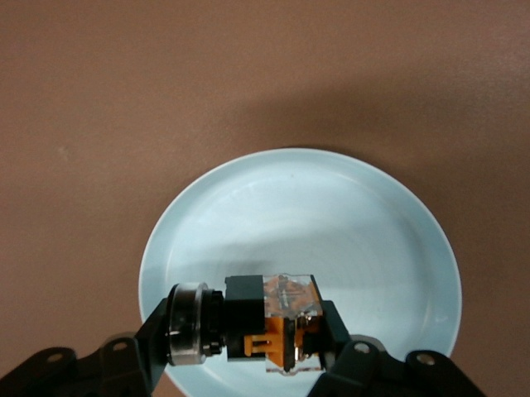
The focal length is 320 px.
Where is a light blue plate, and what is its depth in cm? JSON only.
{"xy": [293, 211], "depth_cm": 18.8}
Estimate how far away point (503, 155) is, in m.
0.177
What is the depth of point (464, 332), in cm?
20.0
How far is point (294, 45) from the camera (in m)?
0.175
